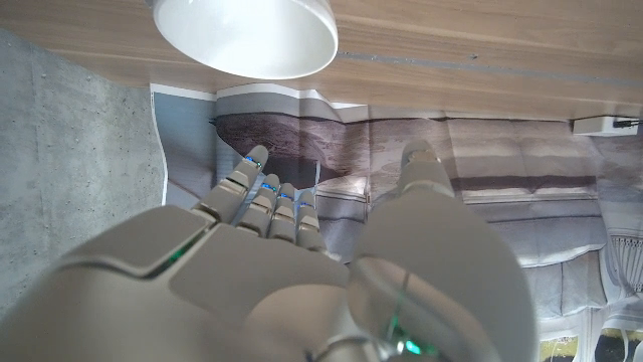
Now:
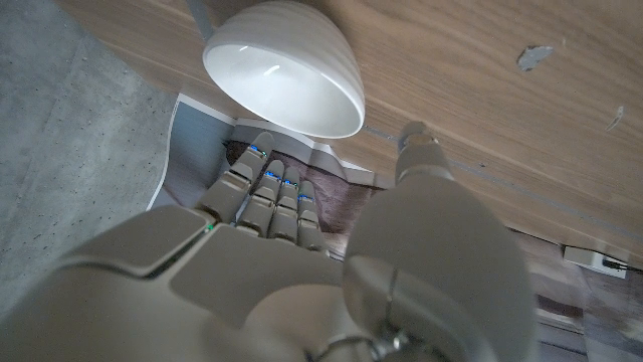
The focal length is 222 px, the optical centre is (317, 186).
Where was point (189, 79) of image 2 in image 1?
[154, 64]
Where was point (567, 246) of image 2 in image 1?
[575, 120]
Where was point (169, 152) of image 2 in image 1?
[163, 148]
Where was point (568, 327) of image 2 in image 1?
[581, 196]
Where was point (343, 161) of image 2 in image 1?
[333, 103]
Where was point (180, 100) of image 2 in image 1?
[153, 90]
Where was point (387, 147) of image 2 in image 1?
[374, 71]
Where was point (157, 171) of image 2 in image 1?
[158, 171]
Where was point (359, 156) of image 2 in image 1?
[348, 91]
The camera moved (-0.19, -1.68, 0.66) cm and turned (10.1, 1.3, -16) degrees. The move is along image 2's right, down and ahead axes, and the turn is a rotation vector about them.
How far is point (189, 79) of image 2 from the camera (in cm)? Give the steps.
Same point in image 1: (154, 64)
Lens distortion: small, but non-square pixels can throw off triangulation
Estimated depth ≈ 40.7 cm
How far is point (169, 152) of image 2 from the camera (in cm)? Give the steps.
Same point in image 1: (163, 148)
Lens distortion: small
With the camera's turn undone = (163, 148) rotated by (-10.1, -1.3, 16) degrees = (171, 146)
Shift in y = 146 - 152 = -6 px, too small to triangulate
Estimated depth ≈ 47.1 cm
